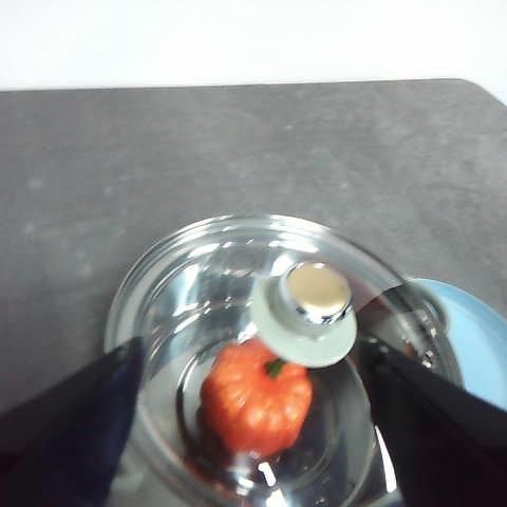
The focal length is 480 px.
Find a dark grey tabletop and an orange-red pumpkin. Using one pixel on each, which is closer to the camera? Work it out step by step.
Dark grey tabletop: pixel (118, 181), depth ≈ 59.8 cm
Orange-red pumpkin: pixel (255, 396), depth ≈ 33.0 cm
Comparison: 33.0 < 59.8
Closer to the camera: orange-red pumpkin
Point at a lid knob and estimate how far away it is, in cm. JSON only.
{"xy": [306, 311], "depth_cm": 27.6}
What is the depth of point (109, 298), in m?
0.476
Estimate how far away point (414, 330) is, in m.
0.371
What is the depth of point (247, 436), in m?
0.324
